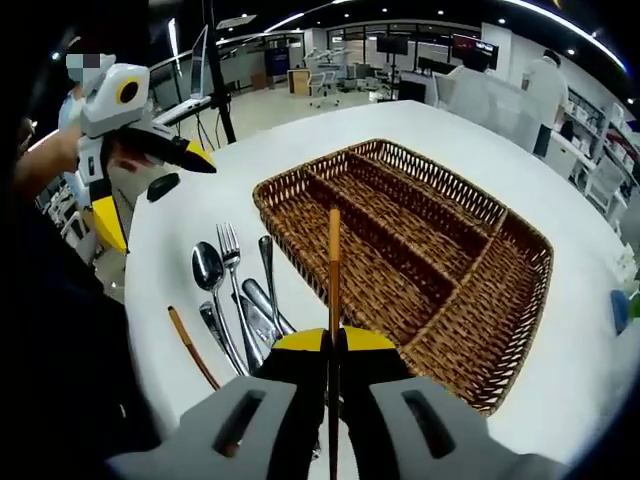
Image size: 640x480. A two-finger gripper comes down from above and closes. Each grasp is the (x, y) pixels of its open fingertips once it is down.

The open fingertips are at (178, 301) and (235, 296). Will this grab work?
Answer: No

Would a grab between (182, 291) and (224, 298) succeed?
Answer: No

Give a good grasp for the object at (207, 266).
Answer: [[190, 270], [230, 263]]

